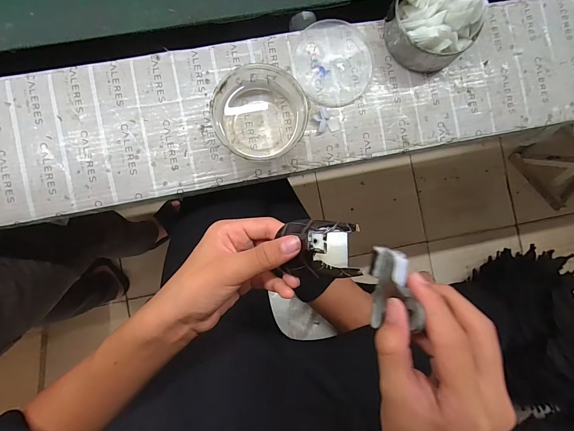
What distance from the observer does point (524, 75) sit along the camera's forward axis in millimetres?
498

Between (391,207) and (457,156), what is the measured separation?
0.367 m

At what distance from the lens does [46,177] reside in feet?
1.401

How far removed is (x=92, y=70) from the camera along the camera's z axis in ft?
1.441

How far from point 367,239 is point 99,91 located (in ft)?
3.761

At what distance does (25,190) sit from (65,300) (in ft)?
2.646

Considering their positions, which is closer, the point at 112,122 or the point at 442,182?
the point at 112,122

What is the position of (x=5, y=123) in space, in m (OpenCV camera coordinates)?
(-0.376, -0.123, 0.425)

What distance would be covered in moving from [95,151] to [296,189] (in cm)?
93.7

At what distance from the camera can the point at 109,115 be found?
1.433 ft

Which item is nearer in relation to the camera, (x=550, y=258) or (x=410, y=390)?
(x=410, y=390)

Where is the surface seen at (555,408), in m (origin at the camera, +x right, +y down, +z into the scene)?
(1.029, 0.740, 1.301)

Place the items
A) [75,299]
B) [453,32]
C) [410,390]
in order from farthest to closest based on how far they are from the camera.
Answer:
[75,299] > [453,32] > [410,390]

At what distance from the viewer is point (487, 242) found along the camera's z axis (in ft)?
4.649

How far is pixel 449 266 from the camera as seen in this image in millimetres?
1390

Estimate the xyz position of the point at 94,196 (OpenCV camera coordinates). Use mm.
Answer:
(-260, -26, 435)

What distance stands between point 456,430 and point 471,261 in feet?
4.549

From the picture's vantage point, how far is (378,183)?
135.0 centimetres

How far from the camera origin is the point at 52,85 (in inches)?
16.99

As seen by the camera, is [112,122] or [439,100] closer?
[112,122]

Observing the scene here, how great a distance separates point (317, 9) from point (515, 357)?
4.447 feet

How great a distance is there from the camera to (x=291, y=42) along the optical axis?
464 mm

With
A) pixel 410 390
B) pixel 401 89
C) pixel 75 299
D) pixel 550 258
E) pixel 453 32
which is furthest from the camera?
pixel 550 258
